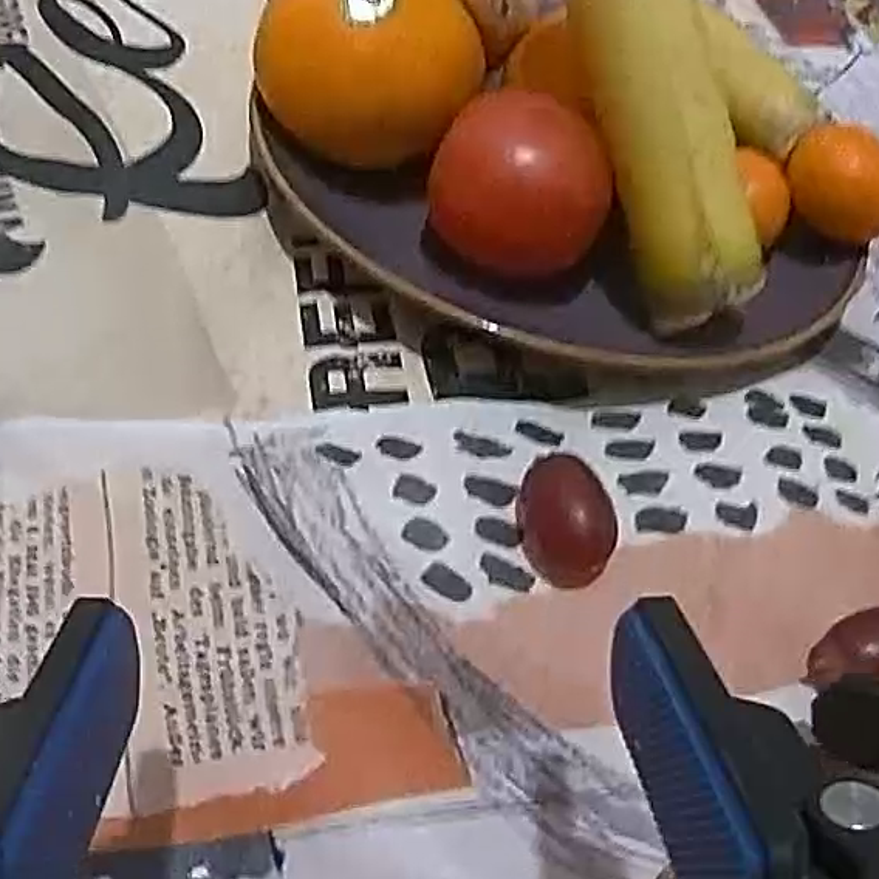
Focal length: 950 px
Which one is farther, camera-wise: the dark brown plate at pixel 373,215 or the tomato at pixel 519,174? the dark brown plate
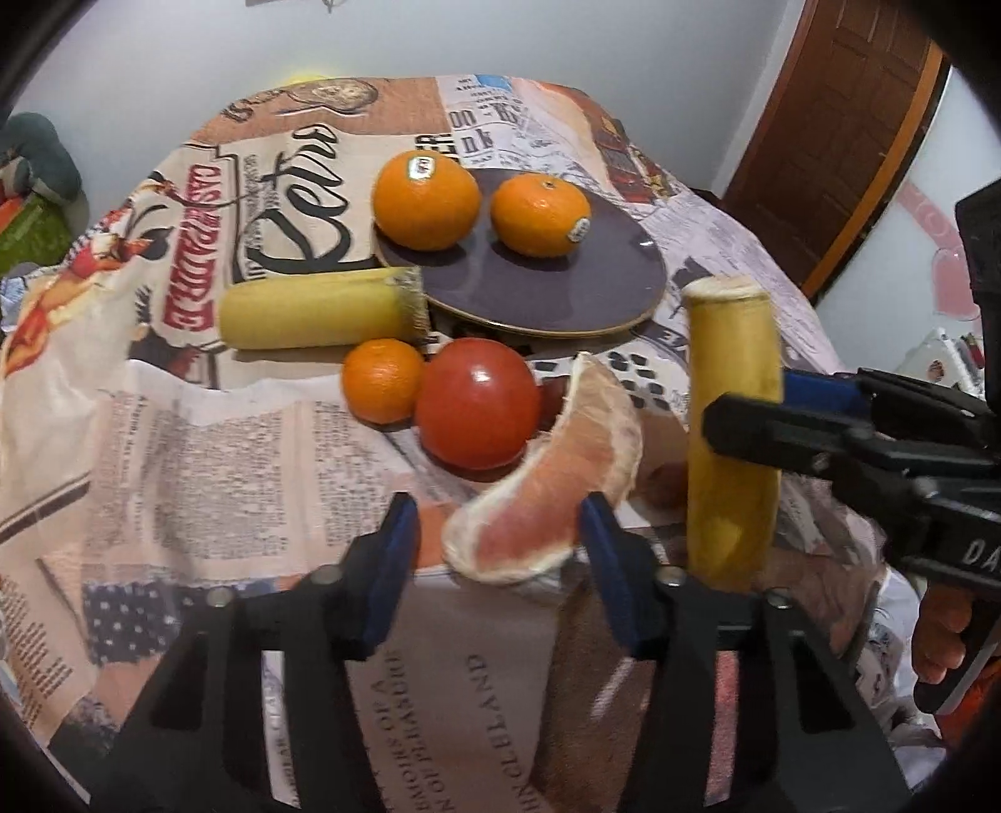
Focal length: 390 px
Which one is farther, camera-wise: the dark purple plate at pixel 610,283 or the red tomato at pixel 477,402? the dark purple plate
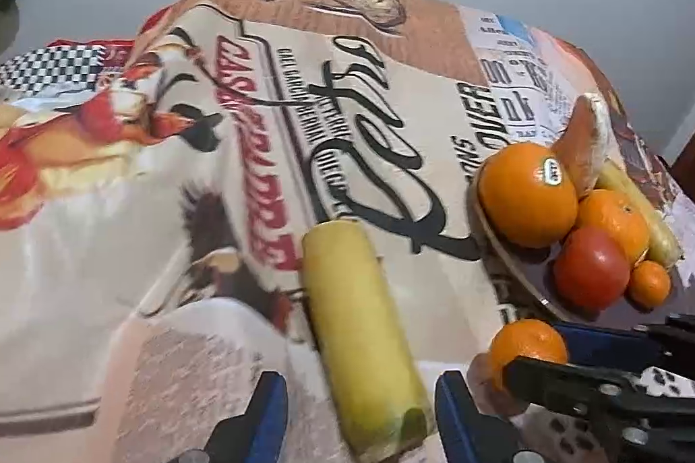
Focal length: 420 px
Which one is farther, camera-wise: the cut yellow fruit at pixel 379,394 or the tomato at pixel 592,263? the tomato
